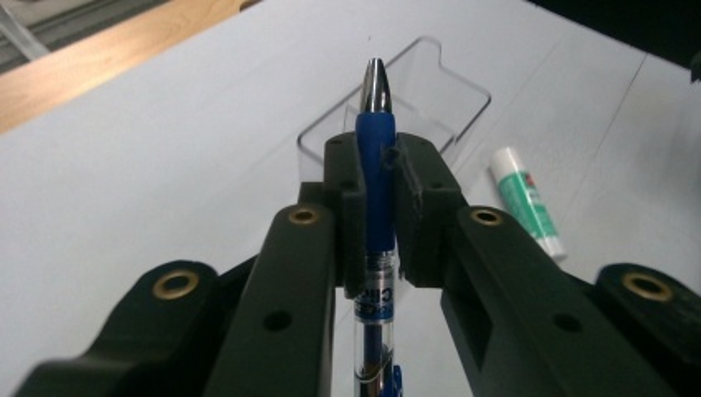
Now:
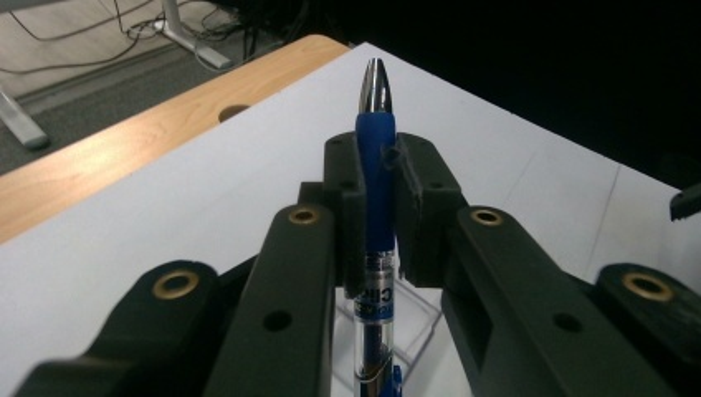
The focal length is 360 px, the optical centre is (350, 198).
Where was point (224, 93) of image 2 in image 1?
out of view
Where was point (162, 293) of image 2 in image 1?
on the gripper
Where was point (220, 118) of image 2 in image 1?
[240, 8]
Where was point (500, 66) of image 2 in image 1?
out of view
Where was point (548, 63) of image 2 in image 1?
out of view
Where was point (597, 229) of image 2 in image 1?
[615, 112]
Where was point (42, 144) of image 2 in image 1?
hidden
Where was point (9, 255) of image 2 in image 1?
[61, 116]
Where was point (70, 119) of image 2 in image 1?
hidden
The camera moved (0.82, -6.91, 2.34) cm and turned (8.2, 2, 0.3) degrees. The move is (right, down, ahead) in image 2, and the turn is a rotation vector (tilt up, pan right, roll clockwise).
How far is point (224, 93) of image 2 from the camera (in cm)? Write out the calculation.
Match in image 1: out of view, so can't triangulate
Estimated depth ≈ 47.3 cm
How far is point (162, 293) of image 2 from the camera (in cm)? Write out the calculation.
Match in image 1: it moves with the camera, so can't triangulate
Estimated depth ≈ 6.1 cm
